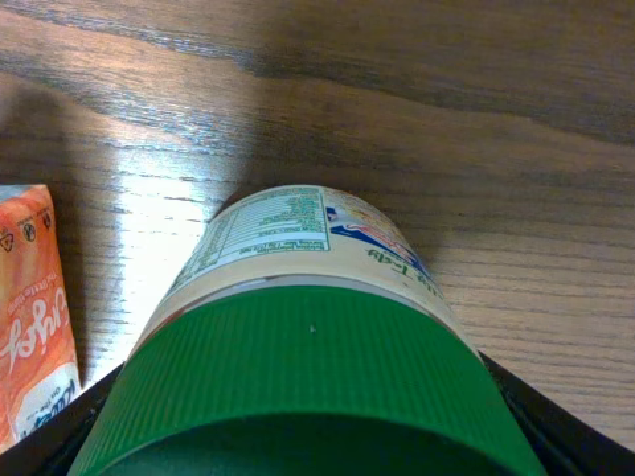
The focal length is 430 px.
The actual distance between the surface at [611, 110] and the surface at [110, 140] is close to 5.2in.
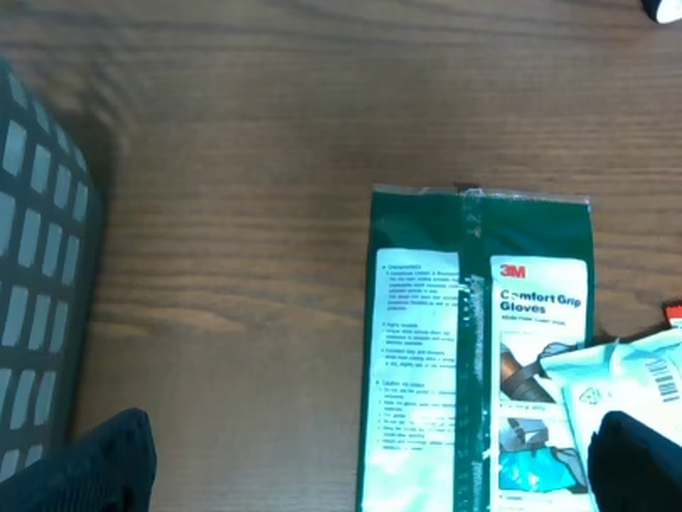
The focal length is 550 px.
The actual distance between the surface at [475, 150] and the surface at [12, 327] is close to 11.0in.
